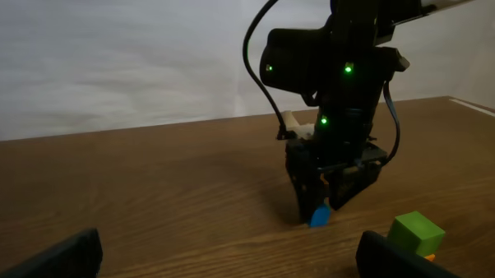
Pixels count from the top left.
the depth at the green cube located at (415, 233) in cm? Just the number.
20.5
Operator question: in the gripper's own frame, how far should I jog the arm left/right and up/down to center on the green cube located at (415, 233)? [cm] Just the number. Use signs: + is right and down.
+14.1, +7.6
